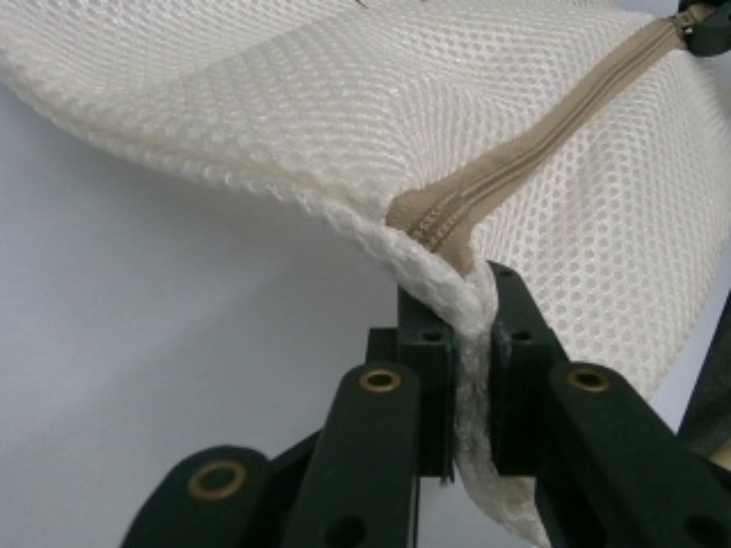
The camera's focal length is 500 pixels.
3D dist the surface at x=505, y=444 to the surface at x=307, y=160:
2.2 inches
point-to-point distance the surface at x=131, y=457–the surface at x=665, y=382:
6.0 inches
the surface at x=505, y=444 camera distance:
2.9 inches
